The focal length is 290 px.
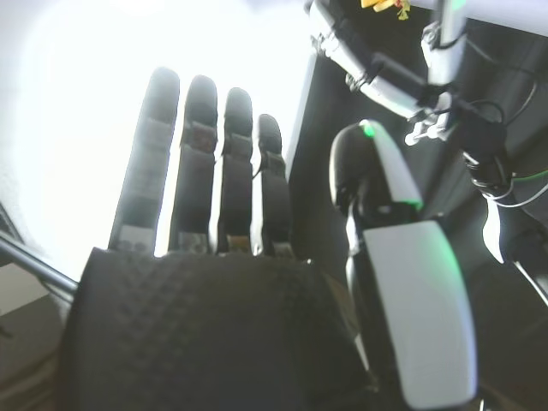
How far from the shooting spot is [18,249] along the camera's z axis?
405mm

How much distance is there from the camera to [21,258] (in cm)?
39.9

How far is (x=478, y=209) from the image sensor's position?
2.998 feet

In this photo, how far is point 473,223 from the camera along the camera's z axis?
945 millimetres

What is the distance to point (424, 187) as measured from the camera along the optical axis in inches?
37.99

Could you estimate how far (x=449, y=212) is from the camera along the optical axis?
964 millimetres
